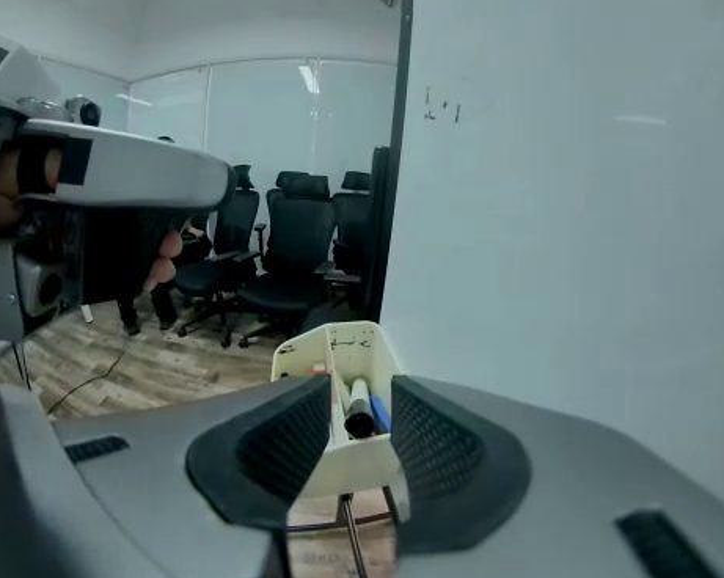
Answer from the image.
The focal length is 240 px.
Input: camera to the point at [374, 60] distance pls
Round it.
Output: 6 feet.
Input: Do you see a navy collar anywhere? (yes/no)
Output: No
Input: dist the point at [341, 58] to the point at [399, 190]? Round it.
Output: My estimate is 9 feet.
Input: Which is the more faraway one, the point at [173, 95] or the marker tray located at [352, 471]? Don't guess: give "missing" if it isn't shown.
Output: I'd go with the point at [173, 95].
